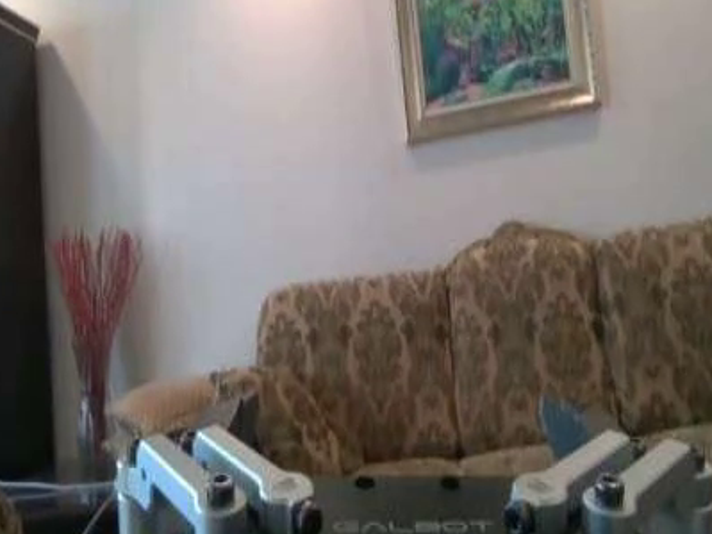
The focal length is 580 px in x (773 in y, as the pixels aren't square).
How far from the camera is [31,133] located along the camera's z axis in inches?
106.62

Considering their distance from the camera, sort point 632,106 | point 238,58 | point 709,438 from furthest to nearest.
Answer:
1. point 238,58
2. point 632,106
3. point 709,438

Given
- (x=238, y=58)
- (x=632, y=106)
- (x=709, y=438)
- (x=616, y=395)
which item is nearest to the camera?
(x=709, y=438)

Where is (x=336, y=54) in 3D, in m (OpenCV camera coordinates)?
(-0.085, -0.700, 2.492)

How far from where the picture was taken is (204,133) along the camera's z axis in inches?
103.06

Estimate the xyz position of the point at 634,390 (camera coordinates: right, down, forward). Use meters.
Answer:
(0.901, 0.296, 1.866)

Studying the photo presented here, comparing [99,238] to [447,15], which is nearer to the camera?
[447,15]

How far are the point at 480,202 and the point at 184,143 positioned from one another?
1.348 m

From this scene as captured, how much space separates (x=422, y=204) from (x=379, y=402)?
0.680 m

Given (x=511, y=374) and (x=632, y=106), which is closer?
(x=511, y=374)

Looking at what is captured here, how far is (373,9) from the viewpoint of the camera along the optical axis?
2.461 m

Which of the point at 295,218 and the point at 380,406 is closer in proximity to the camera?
the point at 380,406

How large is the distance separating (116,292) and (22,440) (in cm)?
62.4

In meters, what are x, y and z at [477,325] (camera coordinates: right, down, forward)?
(0.430, 0.152, 2.048)

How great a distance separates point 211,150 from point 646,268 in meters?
1.815

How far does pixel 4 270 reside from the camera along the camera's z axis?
2.495 m

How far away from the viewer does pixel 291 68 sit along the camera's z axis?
8.313 ft

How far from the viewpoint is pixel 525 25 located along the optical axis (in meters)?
2.315

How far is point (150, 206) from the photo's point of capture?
2667 millimetres

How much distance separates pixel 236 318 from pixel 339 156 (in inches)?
27.59

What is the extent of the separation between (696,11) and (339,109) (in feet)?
4.781

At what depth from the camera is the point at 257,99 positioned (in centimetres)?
256.6

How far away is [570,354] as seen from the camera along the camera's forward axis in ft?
6.403
